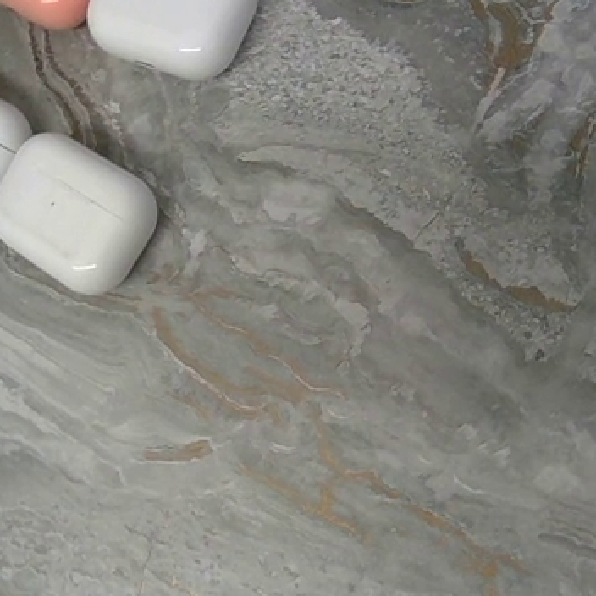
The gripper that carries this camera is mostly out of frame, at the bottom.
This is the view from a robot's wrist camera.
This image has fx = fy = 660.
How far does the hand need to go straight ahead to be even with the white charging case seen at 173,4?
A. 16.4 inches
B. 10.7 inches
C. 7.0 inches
C.

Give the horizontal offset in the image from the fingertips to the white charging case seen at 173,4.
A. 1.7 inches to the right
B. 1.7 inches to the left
B.

